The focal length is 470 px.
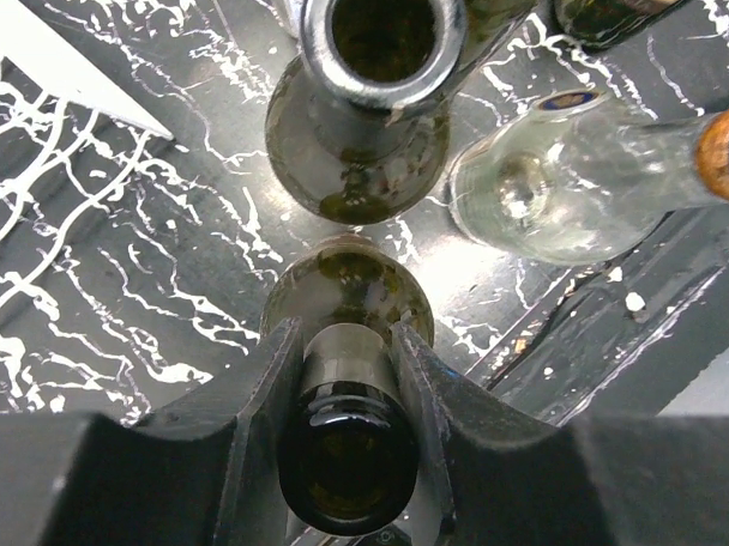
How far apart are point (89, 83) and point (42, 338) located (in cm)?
21.4

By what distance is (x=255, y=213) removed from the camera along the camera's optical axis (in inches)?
14.55

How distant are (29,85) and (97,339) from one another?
0.203m

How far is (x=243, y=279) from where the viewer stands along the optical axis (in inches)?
14.77

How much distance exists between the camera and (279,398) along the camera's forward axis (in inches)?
3.33

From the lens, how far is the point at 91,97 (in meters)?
0.255

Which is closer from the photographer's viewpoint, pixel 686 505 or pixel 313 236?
pixel 686 505

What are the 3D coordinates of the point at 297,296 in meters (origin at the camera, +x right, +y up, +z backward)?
(-0.026, -0.009, -0.182)

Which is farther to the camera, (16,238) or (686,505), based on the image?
(16,238)

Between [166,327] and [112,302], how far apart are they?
0.156 feet

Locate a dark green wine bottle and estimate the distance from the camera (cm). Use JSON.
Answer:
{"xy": [345, 452], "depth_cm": 9.0}

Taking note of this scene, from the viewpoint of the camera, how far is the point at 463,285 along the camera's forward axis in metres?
0.383

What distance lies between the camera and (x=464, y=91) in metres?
0.365

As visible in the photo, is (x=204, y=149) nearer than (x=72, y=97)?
No

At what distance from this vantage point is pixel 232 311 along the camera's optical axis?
1.240ft

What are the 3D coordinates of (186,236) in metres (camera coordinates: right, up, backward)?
(-0.141, 0.029, -0.369)

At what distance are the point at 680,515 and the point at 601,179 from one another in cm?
18.5

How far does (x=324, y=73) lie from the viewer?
81 mm
